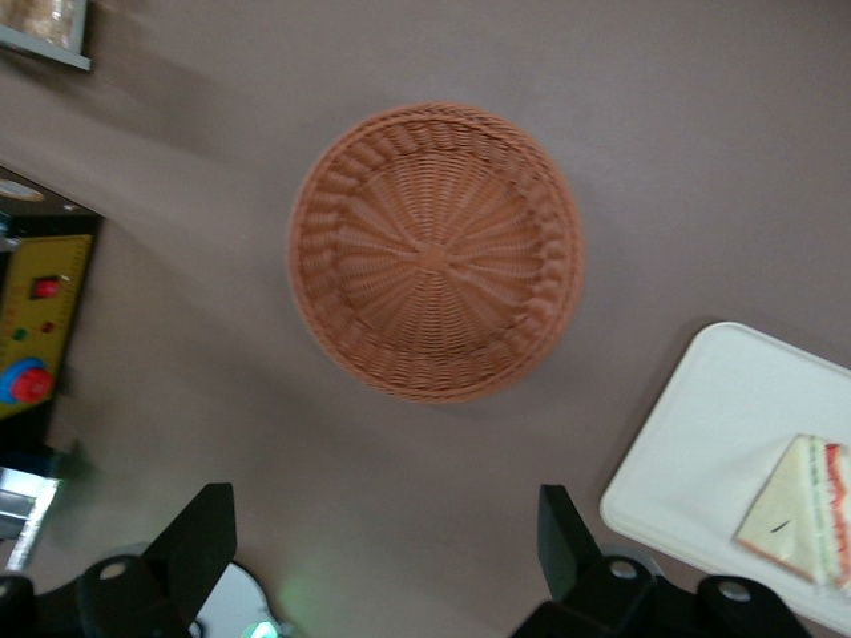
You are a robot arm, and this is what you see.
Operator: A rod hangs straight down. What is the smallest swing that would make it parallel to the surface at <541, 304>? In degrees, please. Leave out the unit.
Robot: 37
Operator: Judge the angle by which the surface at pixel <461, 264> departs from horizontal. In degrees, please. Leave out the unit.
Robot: 2
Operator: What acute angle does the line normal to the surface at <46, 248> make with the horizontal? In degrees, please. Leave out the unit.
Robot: 1
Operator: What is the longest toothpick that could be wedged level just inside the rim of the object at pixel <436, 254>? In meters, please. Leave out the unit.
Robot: 0.27
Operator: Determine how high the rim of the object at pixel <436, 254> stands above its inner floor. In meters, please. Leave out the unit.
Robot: 0.05
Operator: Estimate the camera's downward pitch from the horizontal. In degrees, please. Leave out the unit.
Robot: 75
